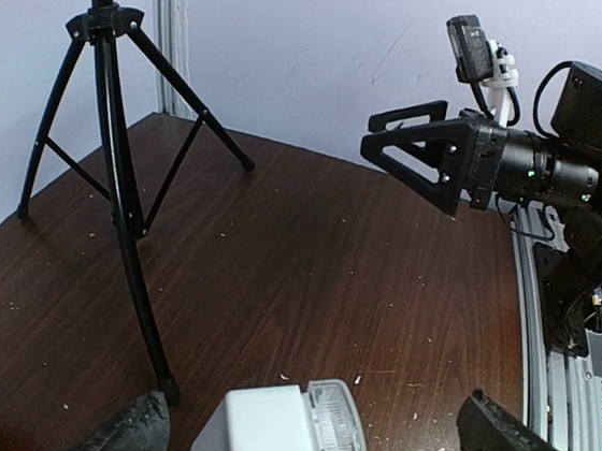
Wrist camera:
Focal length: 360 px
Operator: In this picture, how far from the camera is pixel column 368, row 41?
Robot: 519 millimetres
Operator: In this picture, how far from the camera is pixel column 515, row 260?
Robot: 456 millimetres
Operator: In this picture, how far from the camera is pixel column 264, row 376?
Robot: 306 millimetres
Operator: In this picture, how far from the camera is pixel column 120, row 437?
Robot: 67 millimetres
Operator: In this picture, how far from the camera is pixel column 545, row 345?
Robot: 348 millimetres
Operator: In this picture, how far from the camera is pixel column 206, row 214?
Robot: 461 millimetres
